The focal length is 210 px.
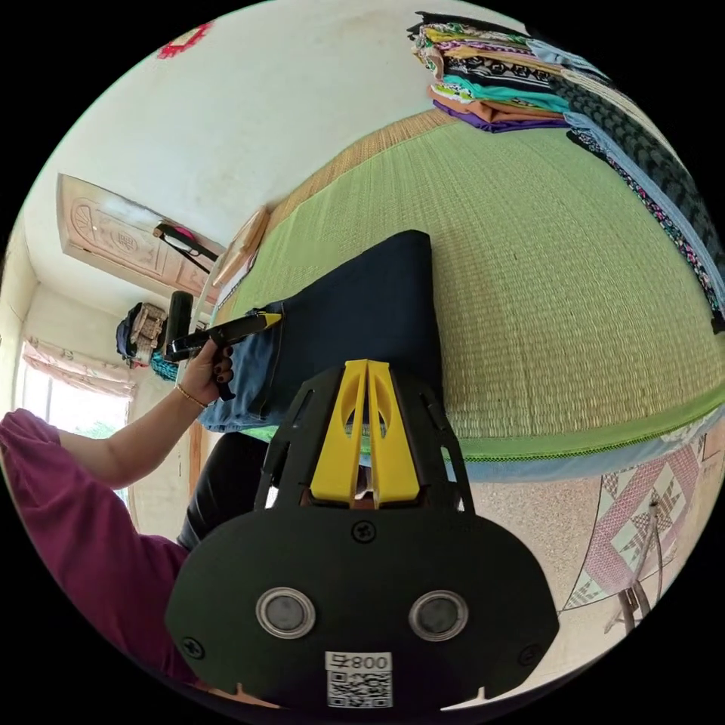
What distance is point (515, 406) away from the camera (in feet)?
0.60

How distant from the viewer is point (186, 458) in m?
2.58

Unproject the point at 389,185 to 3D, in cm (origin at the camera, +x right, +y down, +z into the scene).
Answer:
(5.9, -47.4, 42.6)

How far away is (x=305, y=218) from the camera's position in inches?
25.96

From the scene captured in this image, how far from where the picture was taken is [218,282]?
104.6cm

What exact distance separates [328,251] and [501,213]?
0.39 metres

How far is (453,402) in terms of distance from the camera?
0.731ft

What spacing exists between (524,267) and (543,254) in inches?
1.46

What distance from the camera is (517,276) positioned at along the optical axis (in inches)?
8.32

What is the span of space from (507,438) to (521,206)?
340mm

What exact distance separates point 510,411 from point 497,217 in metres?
0.29

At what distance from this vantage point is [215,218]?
100.8 cm

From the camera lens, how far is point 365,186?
0.49m

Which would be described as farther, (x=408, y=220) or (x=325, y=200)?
(x=325, y=200)

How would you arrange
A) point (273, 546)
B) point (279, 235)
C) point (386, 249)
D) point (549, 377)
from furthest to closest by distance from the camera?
1. point (279, 235)
2. point (386, 249)
3. point (549, 377)
4. point (273, 546)

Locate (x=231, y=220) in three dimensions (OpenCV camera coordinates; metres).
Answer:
(-0.908, -1.004, 1.051)

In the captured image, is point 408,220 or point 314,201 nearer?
point 408,220

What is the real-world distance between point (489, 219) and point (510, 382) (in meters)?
0.26

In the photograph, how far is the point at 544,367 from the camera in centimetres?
17.4

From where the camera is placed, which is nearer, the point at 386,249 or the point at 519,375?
the point at 519,375

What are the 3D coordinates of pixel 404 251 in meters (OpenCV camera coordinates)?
(0.053, -0.166, 0.272)

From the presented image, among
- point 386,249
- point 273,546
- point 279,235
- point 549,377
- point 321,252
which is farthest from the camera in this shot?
point 279,235

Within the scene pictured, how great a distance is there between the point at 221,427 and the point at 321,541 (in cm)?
57.8
